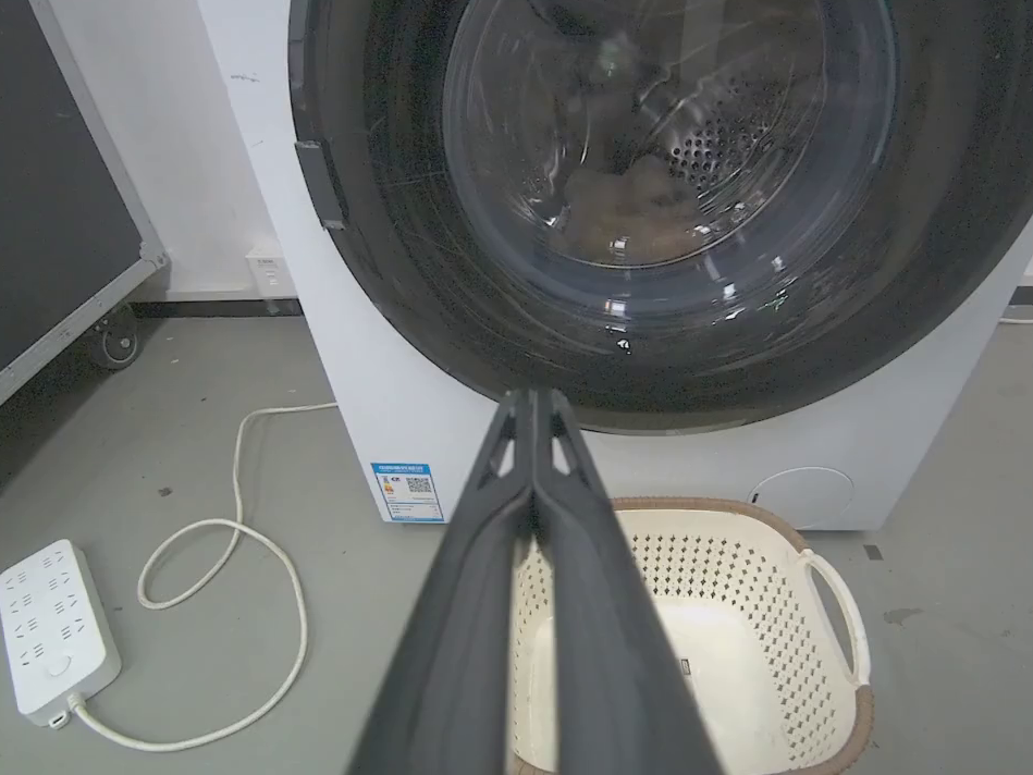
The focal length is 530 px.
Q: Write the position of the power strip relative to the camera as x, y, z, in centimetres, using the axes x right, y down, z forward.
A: (-53.7, 31.9, 57.2)
